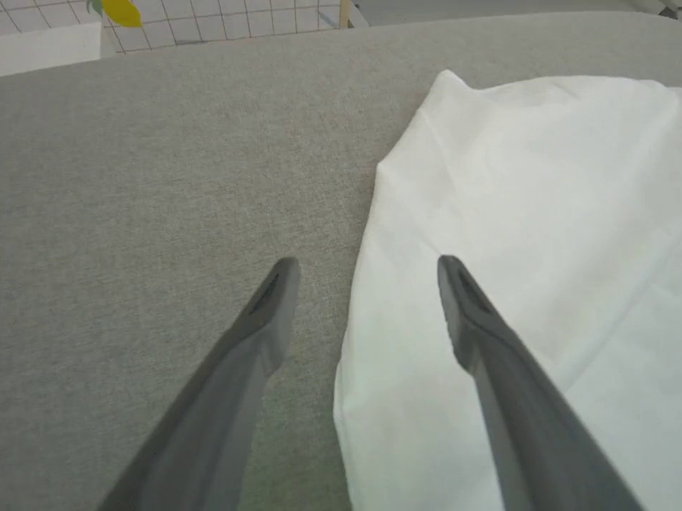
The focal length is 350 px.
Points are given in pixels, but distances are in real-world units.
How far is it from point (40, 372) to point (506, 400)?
16.2 cm

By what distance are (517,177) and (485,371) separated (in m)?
0.17

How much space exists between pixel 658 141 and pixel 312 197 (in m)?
0.25

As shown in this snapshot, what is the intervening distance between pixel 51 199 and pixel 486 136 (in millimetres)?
242

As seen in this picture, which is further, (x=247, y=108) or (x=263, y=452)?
(x=247, y=108)

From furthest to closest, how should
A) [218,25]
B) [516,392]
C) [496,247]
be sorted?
[218,25], [496,247], [516,392]

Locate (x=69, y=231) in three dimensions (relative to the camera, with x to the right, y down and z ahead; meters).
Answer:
(-0.126, -0.011, 0.163)

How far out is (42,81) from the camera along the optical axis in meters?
0.22

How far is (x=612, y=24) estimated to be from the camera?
1.199 feet

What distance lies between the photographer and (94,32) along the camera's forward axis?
0.60 metres

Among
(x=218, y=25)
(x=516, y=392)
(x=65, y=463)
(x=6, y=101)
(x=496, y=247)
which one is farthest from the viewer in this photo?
(x=218, y=25)

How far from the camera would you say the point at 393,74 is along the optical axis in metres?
0.26

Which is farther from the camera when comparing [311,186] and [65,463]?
[311,186]

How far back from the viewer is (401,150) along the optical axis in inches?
8.08

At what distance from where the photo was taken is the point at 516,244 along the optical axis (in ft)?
0.60

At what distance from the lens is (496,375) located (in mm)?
71

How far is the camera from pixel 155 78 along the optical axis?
0.23 meters

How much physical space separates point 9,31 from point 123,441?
0.83m

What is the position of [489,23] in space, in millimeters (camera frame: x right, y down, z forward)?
(146, -231, 324)

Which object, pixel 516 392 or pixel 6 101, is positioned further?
pixel 6 101

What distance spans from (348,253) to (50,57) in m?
0.70

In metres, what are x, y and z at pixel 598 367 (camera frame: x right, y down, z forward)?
(0.123, 0.053, 0.159)

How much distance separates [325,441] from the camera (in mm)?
133
